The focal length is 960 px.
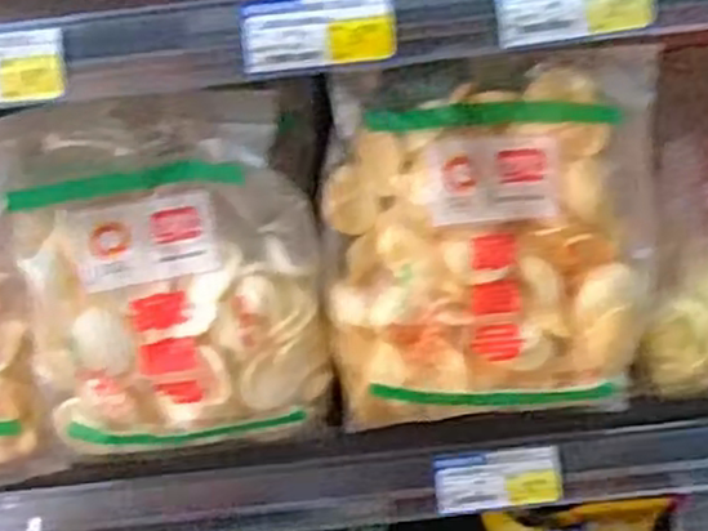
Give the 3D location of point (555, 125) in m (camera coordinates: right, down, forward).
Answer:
(0.115, -0.080, 0.554)

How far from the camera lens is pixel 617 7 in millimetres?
496

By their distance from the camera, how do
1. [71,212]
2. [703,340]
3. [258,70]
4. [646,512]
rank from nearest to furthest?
[258,70] → [71,212] → [703,340] → [646,512]

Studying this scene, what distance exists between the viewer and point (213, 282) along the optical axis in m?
0.57

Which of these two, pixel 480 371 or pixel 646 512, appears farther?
pixel 646 512

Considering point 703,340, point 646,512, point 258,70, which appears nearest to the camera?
point 258,70

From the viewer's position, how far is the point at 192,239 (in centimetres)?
57.3

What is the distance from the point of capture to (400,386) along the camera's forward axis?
0.59 metres

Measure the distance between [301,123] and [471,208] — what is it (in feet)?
0.45

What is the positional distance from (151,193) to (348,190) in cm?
11.7

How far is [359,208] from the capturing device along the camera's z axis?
1.865 feet

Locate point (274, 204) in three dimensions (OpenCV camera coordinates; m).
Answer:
(-0.046, -0.035, 0.553)

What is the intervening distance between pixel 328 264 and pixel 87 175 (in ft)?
0.49

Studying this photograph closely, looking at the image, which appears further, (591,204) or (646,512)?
(646,512)

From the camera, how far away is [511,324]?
0.58 m

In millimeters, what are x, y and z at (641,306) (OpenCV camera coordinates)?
(173, 25, 587)

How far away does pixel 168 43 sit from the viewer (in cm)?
52.4

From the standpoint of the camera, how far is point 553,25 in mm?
500

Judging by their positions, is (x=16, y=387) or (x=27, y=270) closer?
(x=27, y=270)

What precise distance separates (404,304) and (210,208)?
12.8cm

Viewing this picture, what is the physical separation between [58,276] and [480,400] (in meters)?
0.26

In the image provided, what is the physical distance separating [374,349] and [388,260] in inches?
2.27

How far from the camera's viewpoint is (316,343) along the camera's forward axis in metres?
0.60
